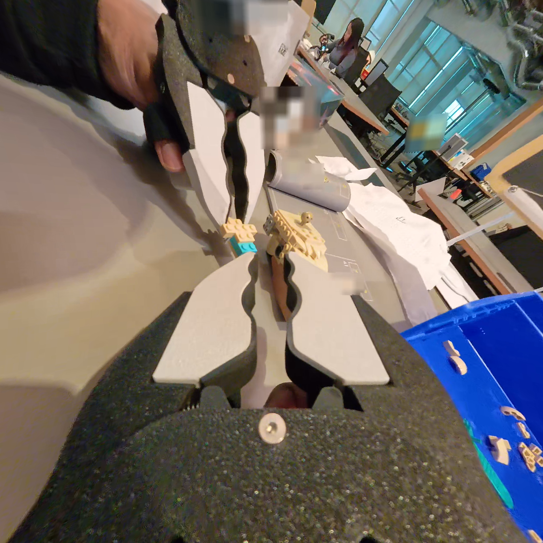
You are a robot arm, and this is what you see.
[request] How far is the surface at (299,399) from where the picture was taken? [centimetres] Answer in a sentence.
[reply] The camera is 10.3 centimeters from the surface at (299,399).
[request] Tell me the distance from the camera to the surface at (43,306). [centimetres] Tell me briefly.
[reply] Roughly 12.1 centimeters from the viewpoint.
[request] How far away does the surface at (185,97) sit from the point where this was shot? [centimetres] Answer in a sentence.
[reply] I'd say 14.3 centimeters.
